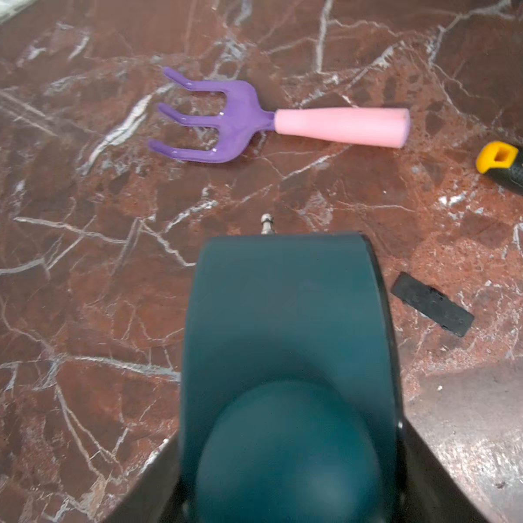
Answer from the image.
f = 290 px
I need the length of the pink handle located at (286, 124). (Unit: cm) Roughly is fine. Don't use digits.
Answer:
ten centimetres
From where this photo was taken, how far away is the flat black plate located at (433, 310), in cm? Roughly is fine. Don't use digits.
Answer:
twenty-one centimetres
